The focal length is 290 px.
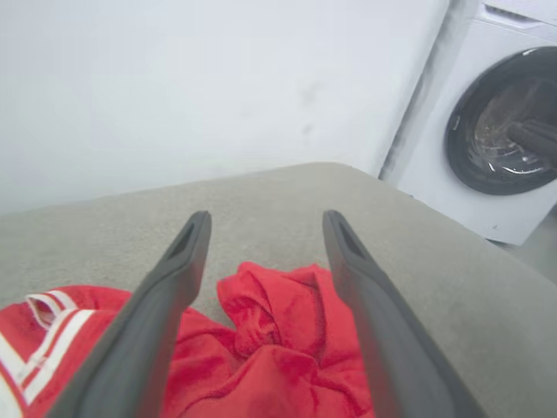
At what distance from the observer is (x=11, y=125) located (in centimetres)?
37.9

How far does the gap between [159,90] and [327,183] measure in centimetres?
33.5

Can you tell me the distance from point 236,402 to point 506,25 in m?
1.028

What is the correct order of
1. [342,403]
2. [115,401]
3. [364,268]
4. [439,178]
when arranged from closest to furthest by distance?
[115,401] → [364,268] → [342,403] → [439,178]

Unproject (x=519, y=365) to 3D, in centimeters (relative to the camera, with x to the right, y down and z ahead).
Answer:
(23.2, 15.1, 26.6)

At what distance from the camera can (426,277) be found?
0.336 m

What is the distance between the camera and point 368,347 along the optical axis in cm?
6.9

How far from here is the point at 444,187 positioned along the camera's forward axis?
107.4 centimetres

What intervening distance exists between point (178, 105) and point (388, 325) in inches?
21.25

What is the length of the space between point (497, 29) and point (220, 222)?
0.898 metres

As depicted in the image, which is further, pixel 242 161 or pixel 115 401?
pixel 242 161

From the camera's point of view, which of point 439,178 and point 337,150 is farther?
point 439,178

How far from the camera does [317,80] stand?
682 millimetres

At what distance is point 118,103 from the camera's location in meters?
0.451

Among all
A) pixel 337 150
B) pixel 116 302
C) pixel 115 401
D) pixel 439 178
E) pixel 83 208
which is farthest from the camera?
pixel 439 178

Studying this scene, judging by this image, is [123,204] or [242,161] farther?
[242,161]

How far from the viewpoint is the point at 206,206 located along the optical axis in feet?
1.195

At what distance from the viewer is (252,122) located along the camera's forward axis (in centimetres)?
63.1

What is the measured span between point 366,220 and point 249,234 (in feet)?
0.608

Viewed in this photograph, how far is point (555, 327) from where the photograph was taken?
0.316 m

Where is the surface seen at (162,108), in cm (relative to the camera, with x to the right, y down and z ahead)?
(-20.8, -18.0, 49.7)

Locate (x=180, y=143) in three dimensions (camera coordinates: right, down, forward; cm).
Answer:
(-19.4, -12.9, 55.4)

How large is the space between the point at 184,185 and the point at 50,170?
233 mm
